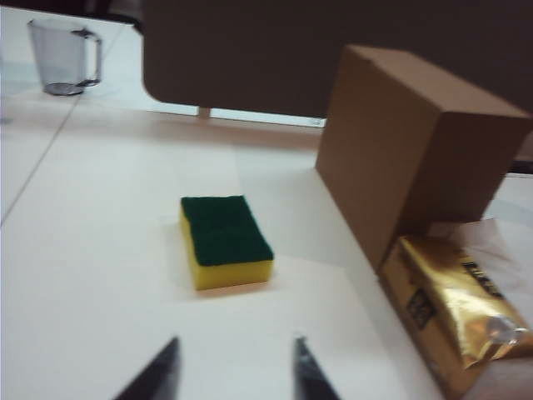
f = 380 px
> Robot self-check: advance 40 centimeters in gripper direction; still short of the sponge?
no
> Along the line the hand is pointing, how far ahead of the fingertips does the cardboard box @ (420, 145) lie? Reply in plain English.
24.0 centimeters or so.
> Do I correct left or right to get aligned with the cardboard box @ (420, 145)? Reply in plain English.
Hmm, right.
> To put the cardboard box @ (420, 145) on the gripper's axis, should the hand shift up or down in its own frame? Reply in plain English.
You'd move down.
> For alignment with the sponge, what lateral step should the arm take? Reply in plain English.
Around 3.1 centimeters to the left.
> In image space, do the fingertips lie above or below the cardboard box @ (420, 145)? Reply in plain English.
The fingertips appear below the cardboard box @ (420, 145) in the photo.
